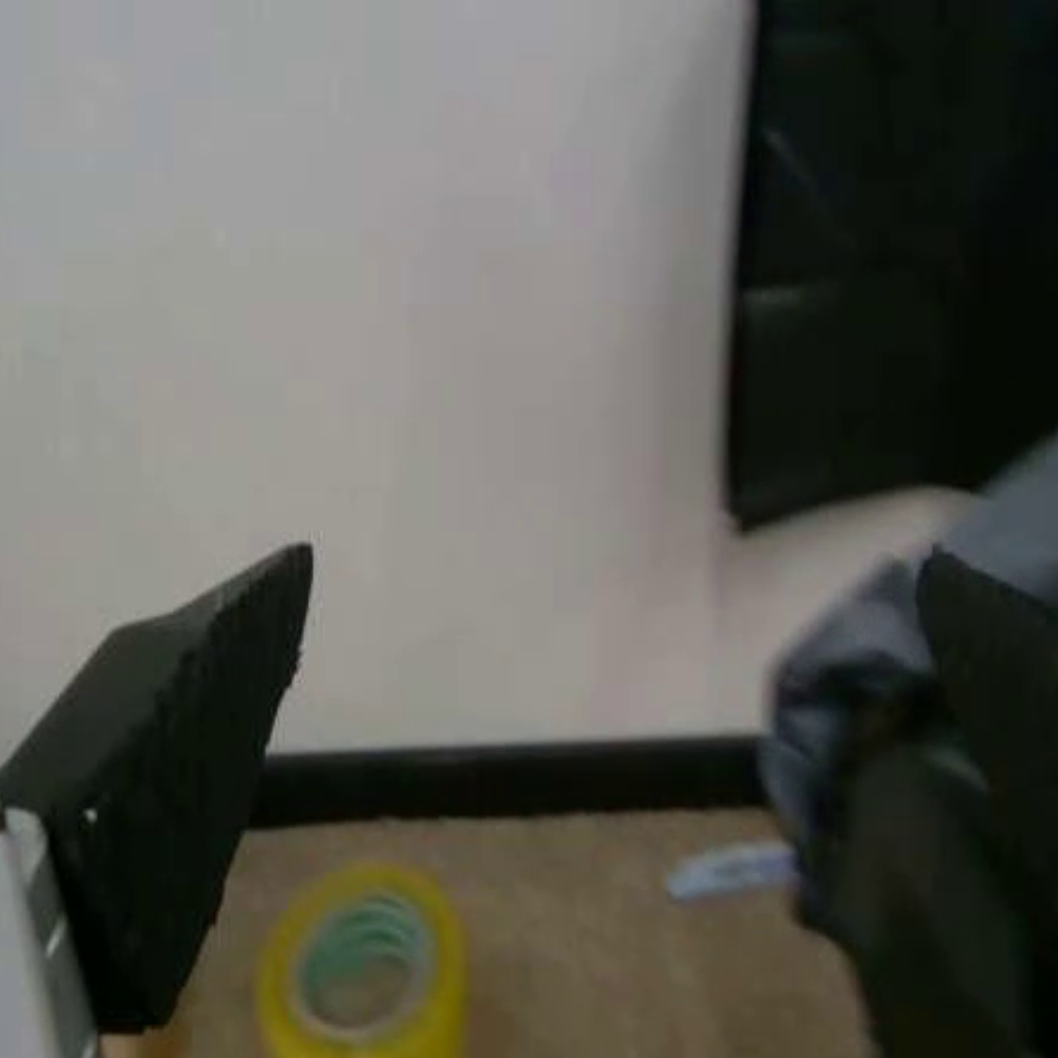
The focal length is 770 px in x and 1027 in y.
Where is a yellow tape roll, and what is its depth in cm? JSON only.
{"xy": [359, 966], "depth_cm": 46.1}
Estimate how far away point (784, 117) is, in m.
0.393
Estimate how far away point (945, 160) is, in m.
0.407
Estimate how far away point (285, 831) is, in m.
0.546
